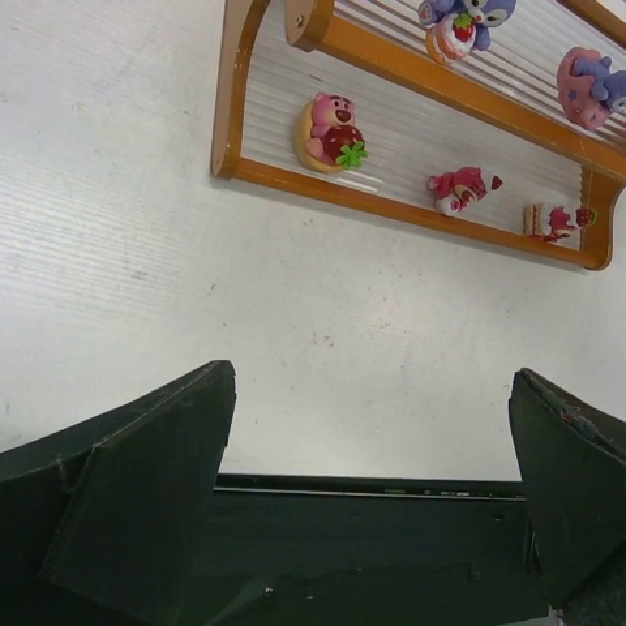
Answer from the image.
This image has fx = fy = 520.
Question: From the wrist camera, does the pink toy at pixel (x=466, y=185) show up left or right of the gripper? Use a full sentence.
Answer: From the hand's current position, the pink toy at pixel (x=466, y=185) is to the right.

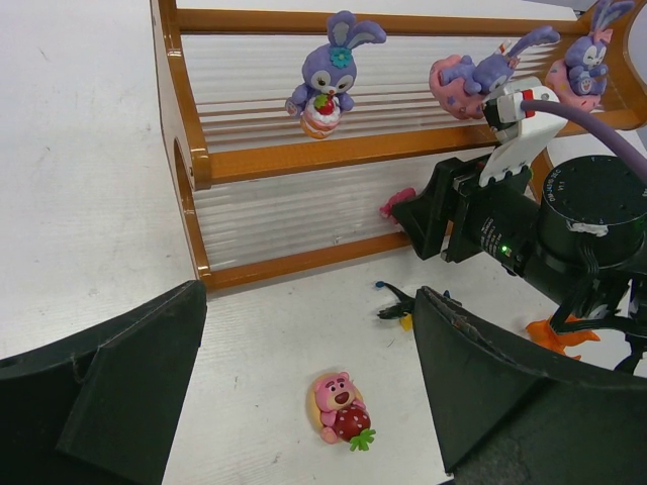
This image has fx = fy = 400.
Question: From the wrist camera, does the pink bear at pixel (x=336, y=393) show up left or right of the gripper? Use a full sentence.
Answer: From the hand's current position, the pink bear at pixel (x=336, y=393) is to the right.

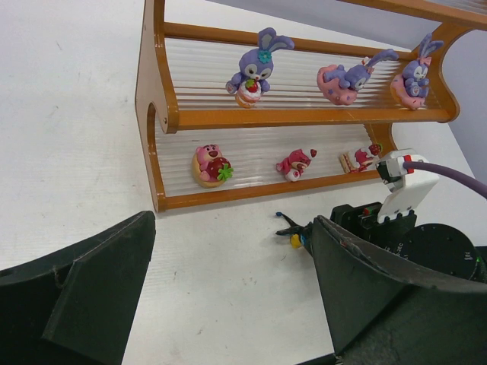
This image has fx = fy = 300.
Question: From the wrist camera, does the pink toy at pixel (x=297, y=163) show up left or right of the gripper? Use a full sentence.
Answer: From the hand's current position, the pink toy at pixel (x=297, y=163) is to the right.

